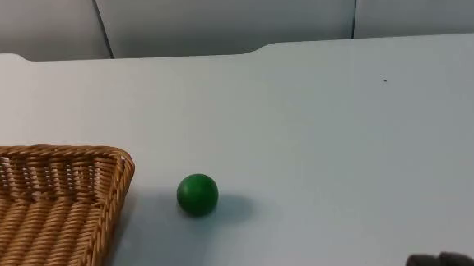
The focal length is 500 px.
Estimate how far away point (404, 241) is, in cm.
49.6
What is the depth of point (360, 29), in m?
0.83
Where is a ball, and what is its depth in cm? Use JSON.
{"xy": [197, 194], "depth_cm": 52.0}
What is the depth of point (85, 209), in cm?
54.5
